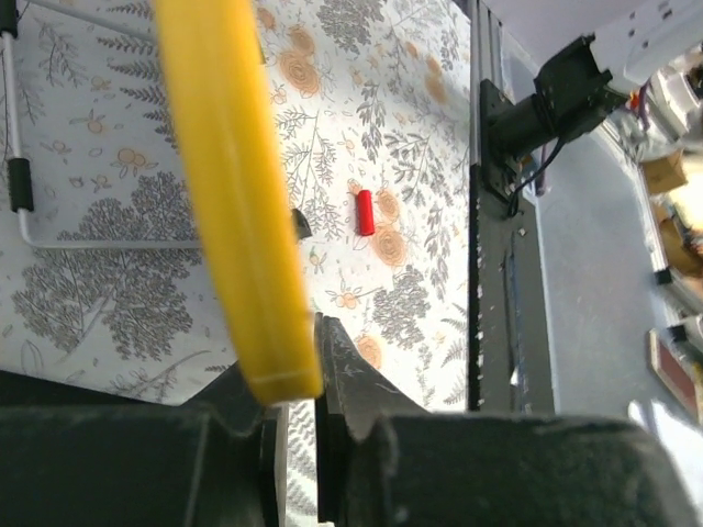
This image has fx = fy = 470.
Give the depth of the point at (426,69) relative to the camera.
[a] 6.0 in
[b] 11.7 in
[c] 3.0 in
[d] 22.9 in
d
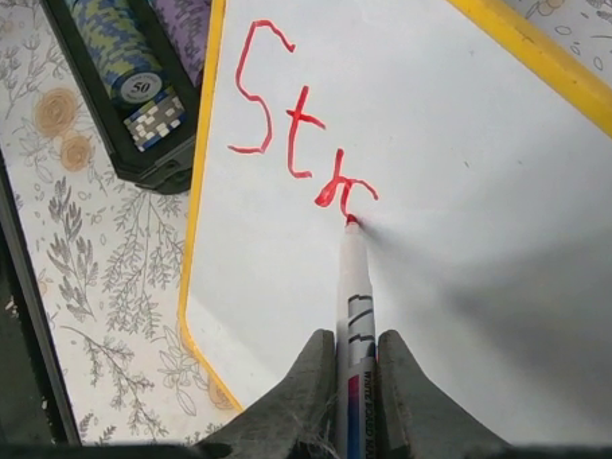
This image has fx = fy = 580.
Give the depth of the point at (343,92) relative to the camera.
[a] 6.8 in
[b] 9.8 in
a
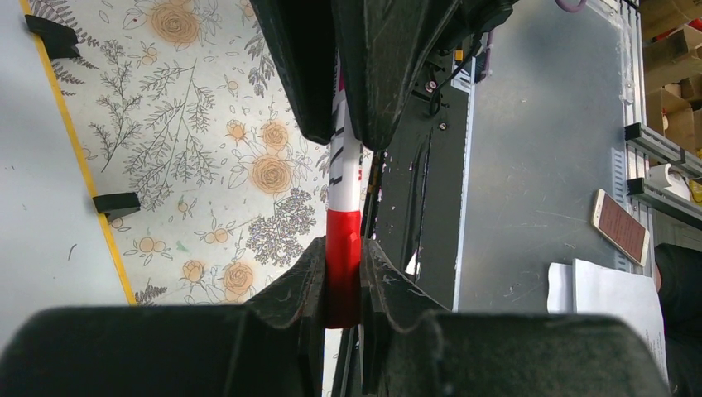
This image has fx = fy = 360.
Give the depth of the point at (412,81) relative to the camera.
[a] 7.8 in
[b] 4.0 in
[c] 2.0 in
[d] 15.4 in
b
